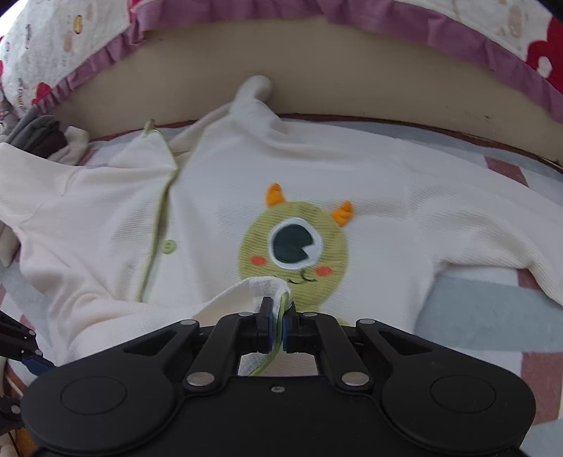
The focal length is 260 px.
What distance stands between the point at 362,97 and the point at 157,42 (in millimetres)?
319

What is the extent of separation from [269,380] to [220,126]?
0.310 meters

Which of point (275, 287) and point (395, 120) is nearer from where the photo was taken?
point (275, 287)

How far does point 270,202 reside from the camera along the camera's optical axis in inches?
8.60

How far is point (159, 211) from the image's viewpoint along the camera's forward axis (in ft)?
0.815

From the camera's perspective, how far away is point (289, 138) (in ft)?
0.862

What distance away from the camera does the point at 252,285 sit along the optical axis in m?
0.140

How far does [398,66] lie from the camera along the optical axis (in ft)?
0.779

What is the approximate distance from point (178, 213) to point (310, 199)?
0.404 feet

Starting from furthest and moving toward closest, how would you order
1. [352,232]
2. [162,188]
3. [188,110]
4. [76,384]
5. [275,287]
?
[188,110] → [162,188] → [352,232] → [275,287] → [76,384]

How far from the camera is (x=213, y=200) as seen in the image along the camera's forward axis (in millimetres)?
231

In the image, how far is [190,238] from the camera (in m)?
0.214

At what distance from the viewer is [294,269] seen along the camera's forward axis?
0.596ft

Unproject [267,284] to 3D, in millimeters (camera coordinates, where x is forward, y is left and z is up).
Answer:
(138, 5, -23)

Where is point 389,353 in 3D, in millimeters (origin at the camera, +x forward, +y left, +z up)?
(65, -33, -33)

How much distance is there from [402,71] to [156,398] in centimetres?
36.4

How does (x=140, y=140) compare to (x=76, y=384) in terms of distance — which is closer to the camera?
(x=76, y=384)

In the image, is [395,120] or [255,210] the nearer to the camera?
[255,210]

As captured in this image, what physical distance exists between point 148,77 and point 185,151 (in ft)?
0.634

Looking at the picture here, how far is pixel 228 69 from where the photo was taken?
0.307 metres

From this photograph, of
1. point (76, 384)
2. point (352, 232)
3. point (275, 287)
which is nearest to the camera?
point (76, 384)

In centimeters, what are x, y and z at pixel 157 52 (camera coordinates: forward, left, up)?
(29.4, 18.7, 29.9)

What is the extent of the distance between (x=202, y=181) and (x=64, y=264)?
199mm
